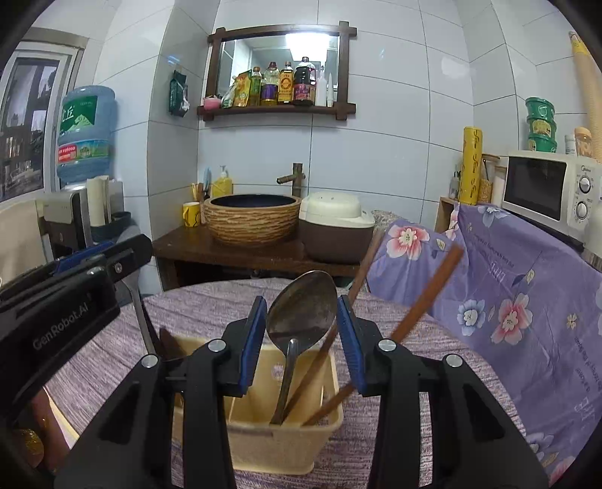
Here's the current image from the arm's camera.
[request] What depth would a depth sensor at the camera report for the point at (460, 143)?
A: 441 mm
B: 926 mm
[reply] B
[request] depth of the point at (323, 369)
A: 155 mm
B: 220 mm
C: 77 mm
D: 109 mm
[reply] A
[request] distance the point at (460, 143) and the point at (288, 129)
A: 473 mm
B: 907 mm
C: 1738 mm
D: 3330 mm
[reply] B
[request] So how far is the point at (411, 195) from the point at (323, 369)?
A: 271 mm
B: 1095 mm
C: 545 mm
[reply] B
[request] Ranking the point at (107, 214) and the point at (411, 195) by distance from the camera, which comes out farther?
A: the point at (411, 195)
B: the point at (107, 214)
[reply] A
